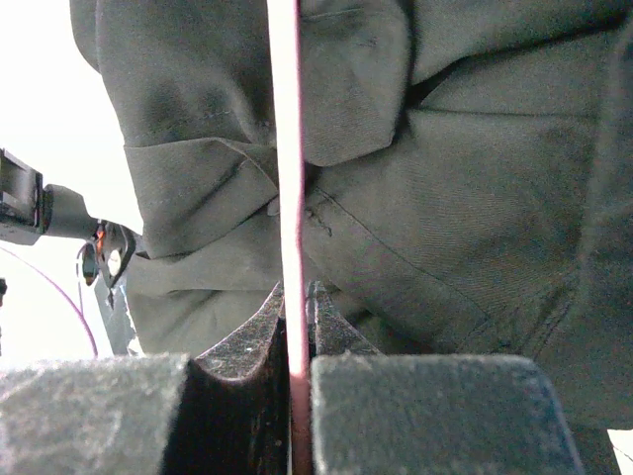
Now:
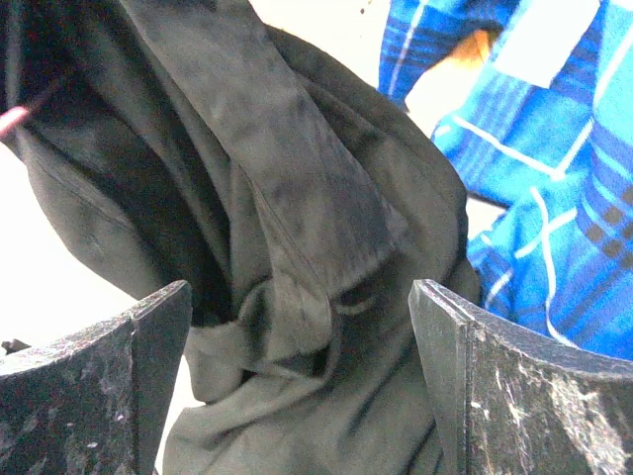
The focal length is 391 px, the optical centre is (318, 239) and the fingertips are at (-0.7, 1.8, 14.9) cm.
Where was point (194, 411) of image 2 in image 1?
[145, 264]
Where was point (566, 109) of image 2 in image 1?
out of view
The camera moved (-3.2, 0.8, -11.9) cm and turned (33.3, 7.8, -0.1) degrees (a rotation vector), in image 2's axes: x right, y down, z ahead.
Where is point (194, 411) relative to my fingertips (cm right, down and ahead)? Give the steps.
In image 1: (145, 264)
Lens distortion: small
With the camera's turn undone = (145, 264) rotated by (-33.3, -7.8, 0.1) degrees = (18, 549)
Parallax in x = 18 - 194 = -176 px
Pixels from centre = 18 - 318 = -300 px
Depth = (focal length * move right - pixels from centre * move ahead) / parallax = (391 * (-3.2) - (-300) * (-11.9)) / (-176) = (-1251.2 - 3570) / (-176) = -4821.2 / (-176) = 27.4 cm
Right of the camera ~ -8.8 cm
Down from the camera ~ 12.2 cm
From the fingertips = (right, down, depth) - fingertips = (-8.8, 12.2, 27.4) - (-0.7, 1.8, 14.9) = (-8.1, 10.4, 12.5) cm
Is that point where the fingertips would close? no
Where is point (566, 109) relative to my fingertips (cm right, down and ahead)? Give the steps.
In image 1: out of view, so can't triangulate
Estimated depth ~ 25.3 cm
Right of the camera ~ 16.3 cm
Down from the camera ~ -8.5 cm
From the fingertips = (right, down, depth) - fingertips = (16.3, -8.5, 25.3) - (-0.7, 1.8, 14.9) = (17.0, -10.3, 10.4) cm
Is that point where the fingertips would close? no
